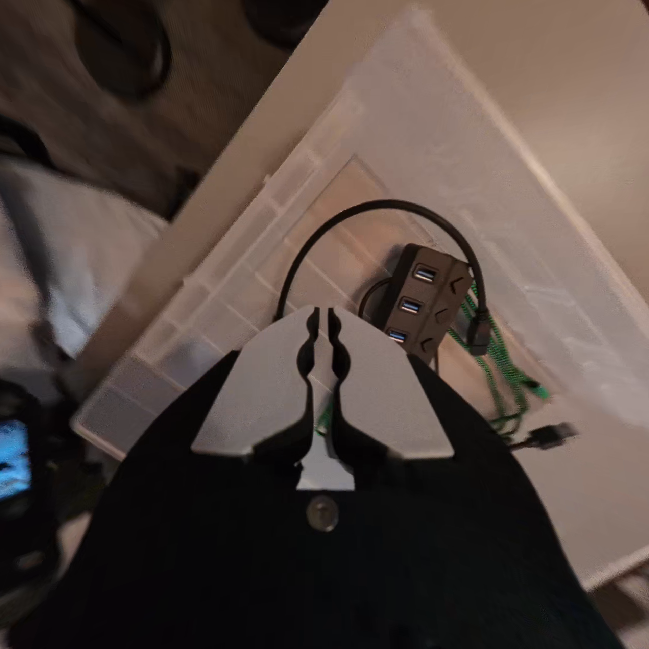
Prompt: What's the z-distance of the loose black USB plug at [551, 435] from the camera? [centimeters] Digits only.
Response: 21

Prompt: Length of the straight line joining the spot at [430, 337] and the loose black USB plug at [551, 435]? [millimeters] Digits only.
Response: 130

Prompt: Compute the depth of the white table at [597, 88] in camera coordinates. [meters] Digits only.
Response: 0.18

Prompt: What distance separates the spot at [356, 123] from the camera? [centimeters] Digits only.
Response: 14

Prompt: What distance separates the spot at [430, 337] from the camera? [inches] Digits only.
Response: 7

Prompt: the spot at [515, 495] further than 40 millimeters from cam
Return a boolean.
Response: True

